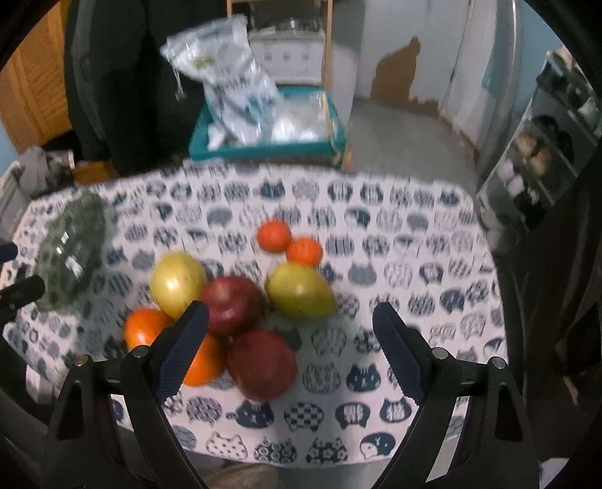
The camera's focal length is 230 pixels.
Is the surface at (180, 125) farther from the camera than the green-yellow mango at pixel (301, 290), or is it the other way around?
Options: the green-yellow mango at pixel (301, 290) | the surface at (180, 125)
Answer:
the surface at (180, 125)
Is the surface at (143, 87) farther from the camera than the surface at (285, 421), or is it the other way around?
Options: the surface at (143, 87) | the surface at (285, 421)
Answer:
the surface at (143, 87)
Is the surface at (463, 130) farther from the camera than the surface at (174, 166), or is it the other way around?
Options: the surface at (174, 166) | the surface at (463, 130)
Answer:
the surface at (463, 130)
Is the surface at (456, 99) farther from the camera than the surface at (241, 437), or is it the other way around?
Options: the surface at (241, 437) | the surface at (456, 99)
Answer:
the surface at (456, 99)
The surface at (174, 166) from the green-yellow mango at pixel (301, 290), distance?
Options: 79.3 cm | 139.3 cm
Answer:
79.3 cm
Kindly provide the distance between the surface at (285, 421) and the surface at (180, 125).
Options: 72.2 cm | 122.1 cm | 42.7 cm
Answer:
72.2 cm
How far is the surface at (143, 87) located from the surface at (241, 437)?
Options: 37.7 cm | 75.6 cm
Answer:
75.6 cm
